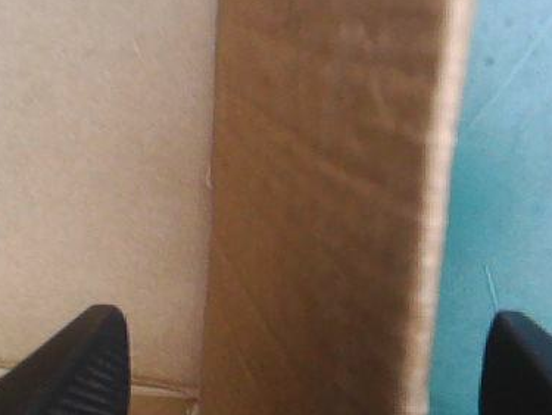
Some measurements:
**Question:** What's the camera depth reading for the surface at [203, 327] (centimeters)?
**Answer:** Estimated at 19.2 centimetres.

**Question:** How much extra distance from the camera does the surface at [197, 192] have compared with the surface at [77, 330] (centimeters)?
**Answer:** My estimate is 7.7 centimetres.

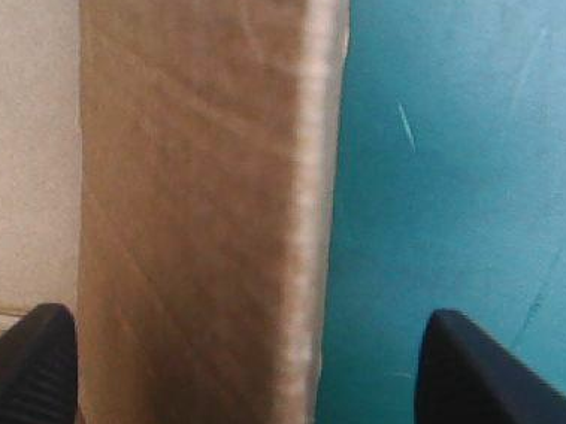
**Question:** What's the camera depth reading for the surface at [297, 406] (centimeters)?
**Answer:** Estimated at 9.0 centimetres.

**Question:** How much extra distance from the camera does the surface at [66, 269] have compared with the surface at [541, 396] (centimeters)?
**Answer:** My estimate is 9.6 centimetres.

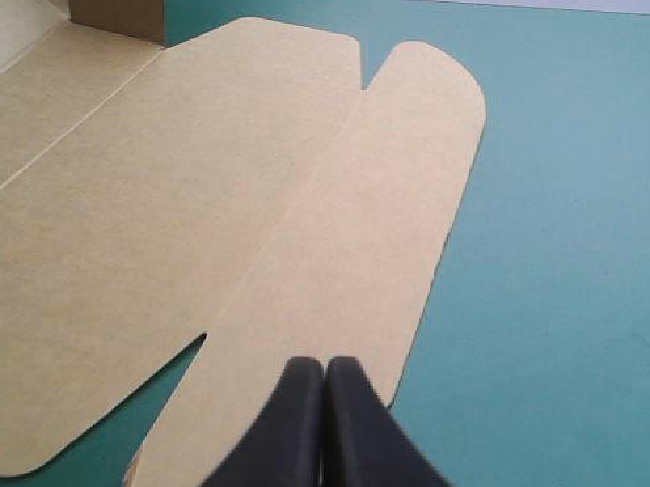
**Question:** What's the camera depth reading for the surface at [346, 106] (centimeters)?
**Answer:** Estimated at 51.6 centimetres.

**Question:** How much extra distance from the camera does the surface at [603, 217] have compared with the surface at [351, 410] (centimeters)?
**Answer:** My estimate is 32.6 centimetres.

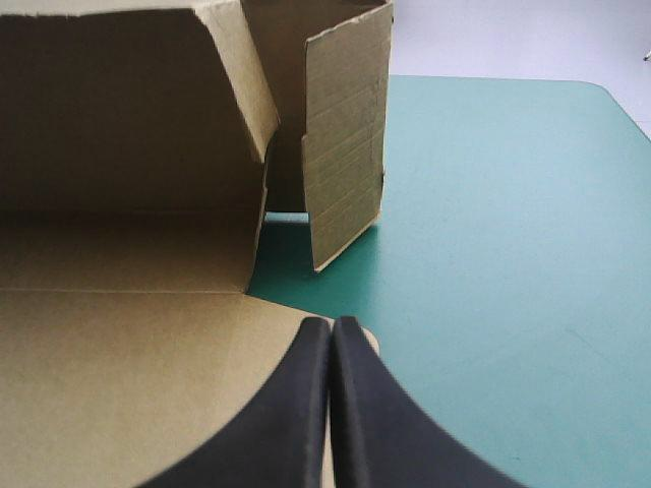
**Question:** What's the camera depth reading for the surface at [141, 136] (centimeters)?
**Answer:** Estimated at 36.5 centimetres.

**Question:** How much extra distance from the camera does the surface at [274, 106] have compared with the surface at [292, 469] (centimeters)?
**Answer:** My estimate is 29.9 centimetres.

